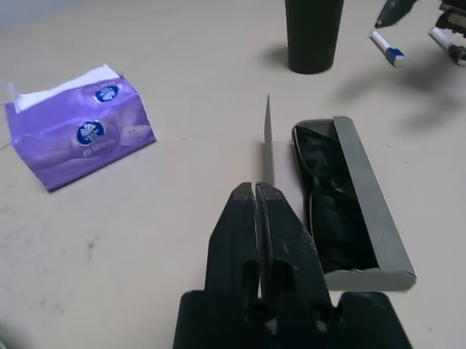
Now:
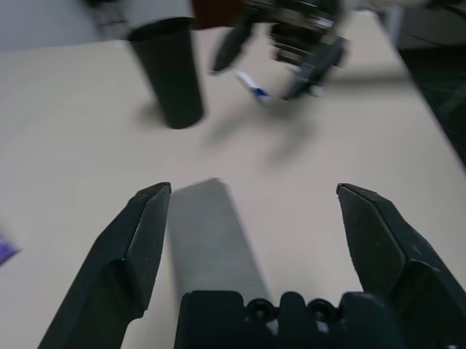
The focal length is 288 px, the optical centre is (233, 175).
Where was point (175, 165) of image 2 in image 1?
[298, 102]
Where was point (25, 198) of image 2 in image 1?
[162, 105]
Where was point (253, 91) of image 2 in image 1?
[390, 51]
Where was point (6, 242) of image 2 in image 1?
[151, 130]
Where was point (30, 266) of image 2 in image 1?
[167, 154]
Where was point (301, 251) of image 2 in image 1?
[426, 196]
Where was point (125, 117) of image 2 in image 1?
[251, 56]
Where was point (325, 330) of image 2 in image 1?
on the gripper
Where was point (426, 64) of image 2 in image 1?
out of view
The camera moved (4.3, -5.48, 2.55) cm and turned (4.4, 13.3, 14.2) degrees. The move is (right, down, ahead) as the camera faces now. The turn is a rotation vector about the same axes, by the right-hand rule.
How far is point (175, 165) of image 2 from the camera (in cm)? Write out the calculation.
Match in image 1: (298, 102)
Lens distortion: small
Without the rotation = (298, 102) rotated by (-4.4, -13.3, -14.2) degrees = (214, 121)
Disparity in y = 121 - 165 = -44 px
Pixels from centre = 121 - 175 = -54 px
Depth = (focal length * move down - pixels from centre * move ahead) / disparity = (288 * (-5.48) - (-54) * 2.55) / (-44) = (-1578.24 - (-137.7)) / (-44) = -1440.54 / (-44) = 32.7 cm
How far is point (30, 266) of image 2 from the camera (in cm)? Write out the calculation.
Match in image 1: (167, 154)
Lens distortion: small
Without the rotation = (167, 154) rotated by (-4.4, -13.3, -14.2) degrees = (91, 202)
Disparity in y = 202 - 266 = -64 px
Pixels from centre = 202 - 175 = 27 px
Depth = (focal length * move down - pixels from centre * move ahead) / disparity = (288 * (-5.48) - 27 * 2.55) / (-64) = (-1578.24 - 68.85) / (-64) = -1647.09 / (-64) = 25.7 cm
